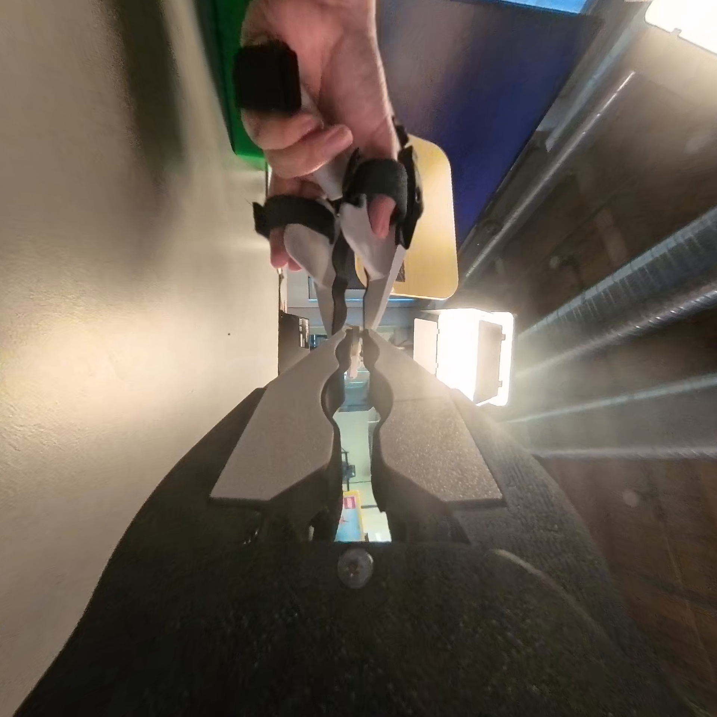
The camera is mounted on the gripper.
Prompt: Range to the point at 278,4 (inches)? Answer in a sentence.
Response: The point at 278,4 has a depth from the camera of 5.6 inches.

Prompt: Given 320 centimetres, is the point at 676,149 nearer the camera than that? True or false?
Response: true

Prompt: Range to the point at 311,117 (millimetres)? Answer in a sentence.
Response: Relative to the camera, the point at 311,117 sits at a depth of 159 millimetres.

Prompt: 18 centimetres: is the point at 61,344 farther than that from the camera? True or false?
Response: false

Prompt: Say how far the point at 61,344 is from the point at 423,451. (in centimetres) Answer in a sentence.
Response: The 3D distance between the point at 61,344 and the point at 423,451 comes to 9.8 centimetres.

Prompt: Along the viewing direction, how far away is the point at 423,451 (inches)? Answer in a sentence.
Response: The point at 423,451 is at a depth of 3.0 inches.

